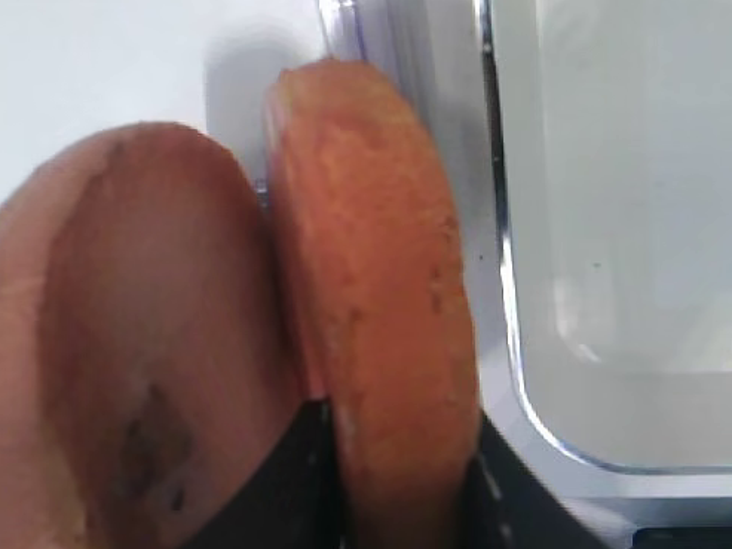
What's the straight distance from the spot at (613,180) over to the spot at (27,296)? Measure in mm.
I get 120 mm.
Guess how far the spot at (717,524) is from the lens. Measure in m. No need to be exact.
Its depth is about 0.46 m.
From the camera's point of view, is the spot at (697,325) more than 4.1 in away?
Yes
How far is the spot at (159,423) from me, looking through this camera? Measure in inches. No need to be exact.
About 4 in from the camera.
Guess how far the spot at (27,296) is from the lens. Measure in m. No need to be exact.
0.09 m, roughly.
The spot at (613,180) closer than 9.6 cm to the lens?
No
